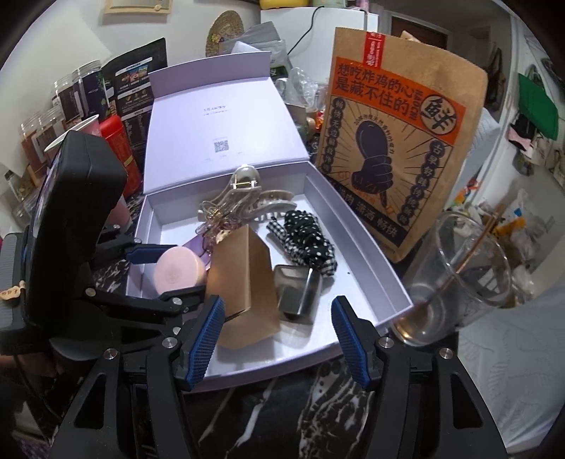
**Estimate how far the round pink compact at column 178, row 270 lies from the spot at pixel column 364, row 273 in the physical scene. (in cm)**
17.3 cm.

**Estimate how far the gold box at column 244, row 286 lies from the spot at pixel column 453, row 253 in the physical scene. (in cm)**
18.6 cm.

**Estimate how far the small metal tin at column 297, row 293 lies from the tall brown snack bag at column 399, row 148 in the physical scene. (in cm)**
16.2 cm.

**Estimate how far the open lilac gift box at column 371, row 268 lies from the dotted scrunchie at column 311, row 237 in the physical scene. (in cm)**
6.5 cm.

